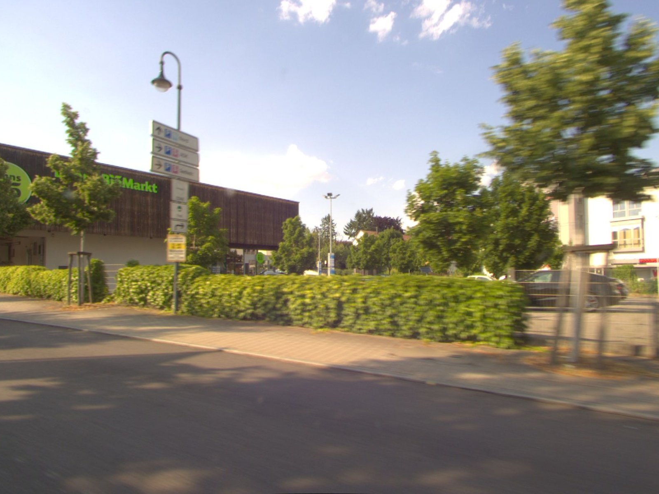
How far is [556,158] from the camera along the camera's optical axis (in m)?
5.35

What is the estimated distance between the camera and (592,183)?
5.29 m

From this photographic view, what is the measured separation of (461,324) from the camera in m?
7.02

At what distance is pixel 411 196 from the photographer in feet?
51.3

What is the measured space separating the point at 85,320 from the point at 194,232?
617 inches

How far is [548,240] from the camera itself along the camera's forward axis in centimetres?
2056

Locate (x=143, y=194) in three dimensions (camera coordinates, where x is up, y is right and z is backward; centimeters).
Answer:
(437, -1605, -3465)

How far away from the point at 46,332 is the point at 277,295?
16.0 ft

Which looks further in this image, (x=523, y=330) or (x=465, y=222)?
(x=465, y=222)

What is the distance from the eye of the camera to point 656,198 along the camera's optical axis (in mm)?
5609

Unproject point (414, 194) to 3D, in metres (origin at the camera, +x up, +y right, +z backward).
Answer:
(1.91, 3.23, -15.60)

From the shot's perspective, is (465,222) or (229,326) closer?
(229,326)

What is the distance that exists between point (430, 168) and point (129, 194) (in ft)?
89.5

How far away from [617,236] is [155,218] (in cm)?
5507

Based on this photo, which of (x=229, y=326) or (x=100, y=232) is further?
(x=100, y=232)

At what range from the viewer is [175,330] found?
838cm

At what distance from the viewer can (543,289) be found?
694cm

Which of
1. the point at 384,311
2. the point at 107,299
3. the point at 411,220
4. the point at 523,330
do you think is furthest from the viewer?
the point at 411,220

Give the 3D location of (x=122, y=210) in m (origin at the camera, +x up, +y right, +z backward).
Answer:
(2.93, -17.10, -33.12)

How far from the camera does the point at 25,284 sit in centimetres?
1530

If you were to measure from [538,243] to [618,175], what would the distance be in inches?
649

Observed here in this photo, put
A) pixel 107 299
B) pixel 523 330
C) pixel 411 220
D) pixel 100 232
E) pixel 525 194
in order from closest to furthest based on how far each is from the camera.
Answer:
pixel 523 330 < pixel 107 299 < pixel 411 220 < pixel 525 194 < pixel 100 232

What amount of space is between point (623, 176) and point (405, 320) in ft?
12.9
